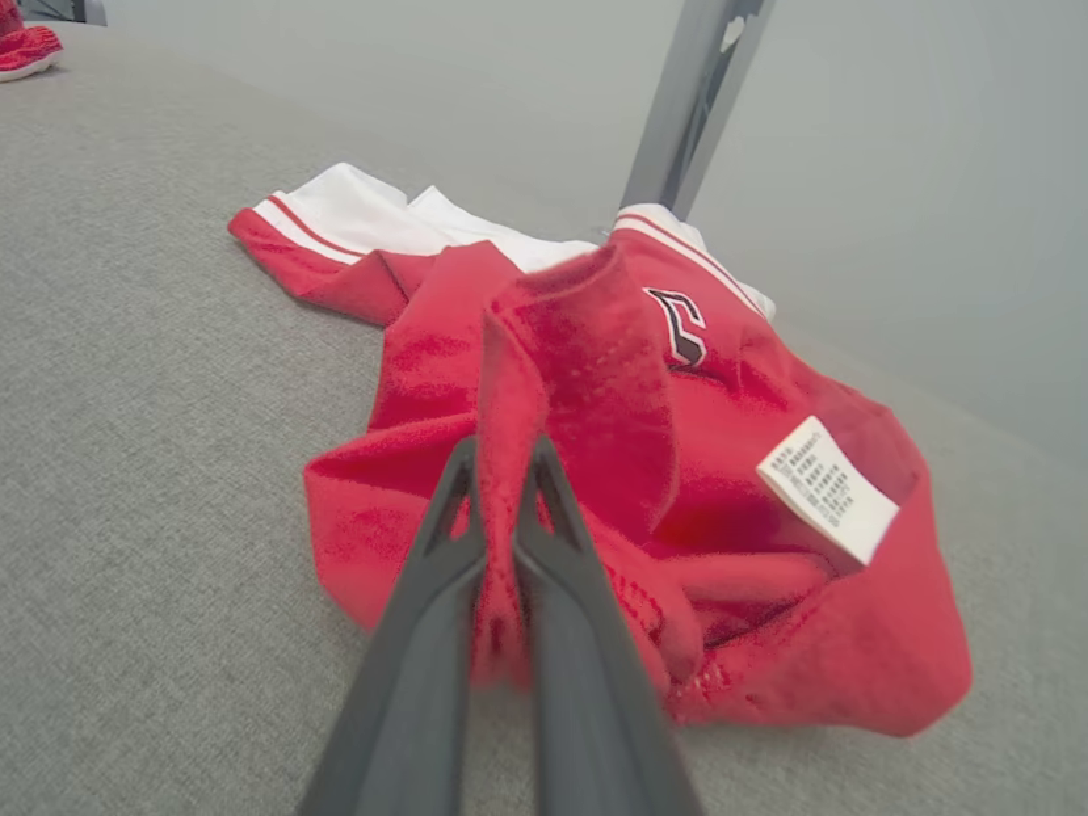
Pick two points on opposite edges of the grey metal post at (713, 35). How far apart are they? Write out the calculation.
Actual size ≈ 6.8 cm
Opposite edges: (677, 23), (755, 49)
Size in the image = √((755 - 677)² + (49 - 23)²) = 82 px
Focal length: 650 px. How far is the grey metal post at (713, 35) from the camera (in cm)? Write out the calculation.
Distance = focal length × actual size / size in the image = 650 × 6.8 / 82 = 53.9 cm
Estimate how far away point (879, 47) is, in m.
0.484
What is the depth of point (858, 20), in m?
0.483
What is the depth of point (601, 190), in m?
0.662
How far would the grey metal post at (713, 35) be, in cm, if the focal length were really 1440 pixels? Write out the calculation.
Distance = focal length × actual size / size in the image = 1440 × 6.8 / 82 = 119.4 cm
